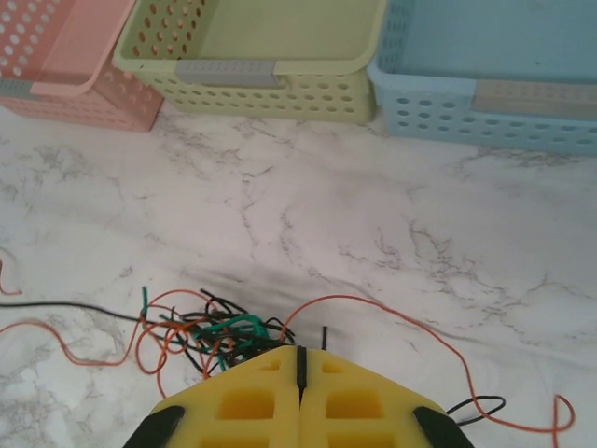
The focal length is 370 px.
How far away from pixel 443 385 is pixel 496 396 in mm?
32

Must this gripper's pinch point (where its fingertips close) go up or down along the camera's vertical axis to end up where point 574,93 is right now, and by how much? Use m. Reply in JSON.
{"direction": "up", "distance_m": 0.105}

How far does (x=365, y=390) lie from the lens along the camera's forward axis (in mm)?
71

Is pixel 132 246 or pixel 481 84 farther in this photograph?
pixel 132 246

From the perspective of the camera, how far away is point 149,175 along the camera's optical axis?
0.35 m

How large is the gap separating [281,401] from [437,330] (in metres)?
0.21

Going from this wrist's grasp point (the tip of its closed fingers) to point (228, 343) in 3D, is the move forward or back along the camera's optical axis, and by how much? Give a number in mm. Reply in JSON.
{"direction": "forward", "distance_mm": 160}

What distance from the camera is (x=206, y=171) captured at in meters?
0.34

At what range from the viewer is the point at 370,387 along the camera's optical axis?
7.1 centimetres

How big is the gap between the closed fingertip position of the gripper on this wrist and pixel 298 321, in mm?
185

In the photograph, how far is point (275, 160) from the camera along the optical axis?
0.32 m

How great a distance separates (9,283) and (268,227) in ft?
0.88

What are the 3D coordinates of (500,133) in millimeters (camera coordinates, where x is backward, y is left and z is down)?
(-254, -140, -64)

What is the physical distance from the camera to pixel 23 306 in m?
0.34

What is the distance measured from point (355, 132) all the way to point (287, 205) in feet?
0.28

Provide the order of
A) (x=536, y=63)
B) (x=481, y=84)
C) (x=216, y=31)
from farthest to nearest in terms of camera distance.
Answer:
(x=216, y=31) → (x=536, y=63) → (x=481, y=84)

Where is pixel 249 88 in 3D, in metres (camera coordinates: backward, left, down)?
(-0.285, 0.038, -0.107)

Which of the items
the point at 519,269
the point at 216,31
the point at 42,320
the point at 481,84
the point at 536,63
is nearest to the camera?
the point at 481,84

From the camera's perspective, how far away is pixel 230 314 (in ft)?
0.90

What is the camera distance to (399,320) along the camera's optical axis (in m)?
0.26

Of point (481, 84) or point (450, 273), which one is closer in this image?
point (481, 84)

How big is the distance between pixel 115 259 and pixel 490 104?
319mm

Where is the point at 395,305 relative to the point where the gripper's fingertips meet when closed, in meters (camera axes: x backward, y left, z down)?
(-0.168, -0.069, 0.020)

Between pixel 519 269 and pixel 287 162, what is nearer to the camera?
pixel 519 269

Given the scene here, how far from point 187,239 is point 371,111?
0.617 feet

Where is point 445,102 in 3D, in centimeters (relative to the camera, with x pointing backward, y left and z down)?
(-23.3, -9.3, -7.9)

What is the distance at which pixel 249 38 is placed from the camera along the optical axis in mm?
365
